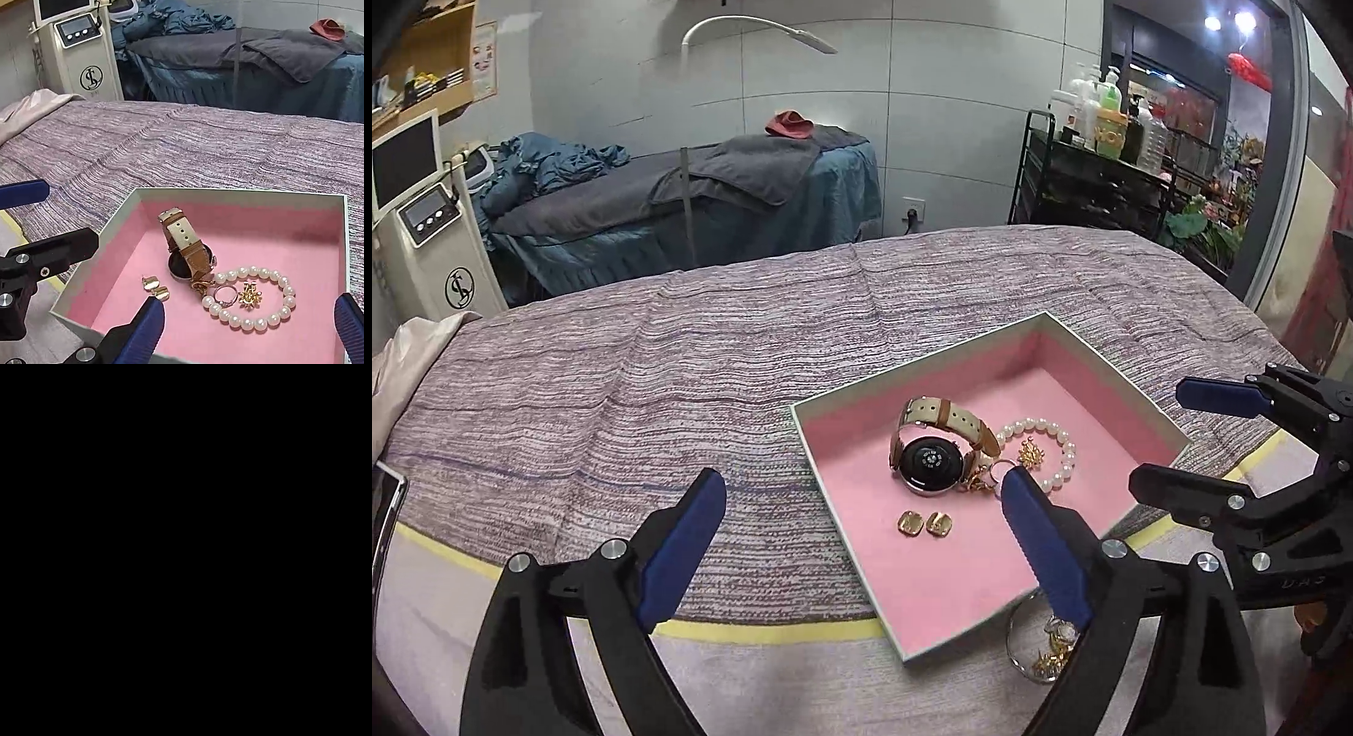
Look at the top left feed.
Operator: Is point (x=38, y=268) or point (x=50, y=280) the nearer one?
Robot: point (x=38, y=268)
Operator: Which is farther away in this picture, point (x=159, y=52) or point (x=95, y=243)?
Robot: point (x=159, y=52)
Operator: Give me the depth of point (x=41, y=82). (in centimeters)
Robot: 143.2
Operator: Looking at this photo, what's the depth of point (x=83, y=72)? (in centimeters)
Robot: 135.5
